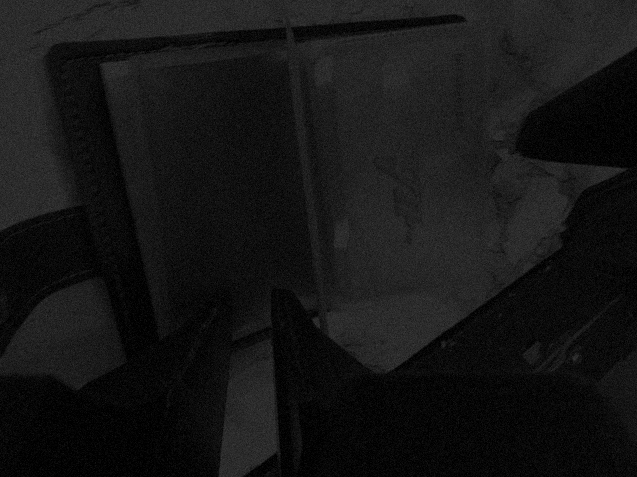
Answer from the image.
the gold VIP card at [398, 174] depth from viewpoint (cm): 16.1
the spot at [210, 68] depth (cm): 13.2
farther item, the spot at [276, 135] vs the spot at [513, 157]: spot at [513, 157]
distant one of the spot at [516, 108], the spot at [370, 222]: spot at [516, 108]
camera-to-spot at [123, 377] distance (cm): 7.3
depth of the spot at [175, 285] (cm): 14.0
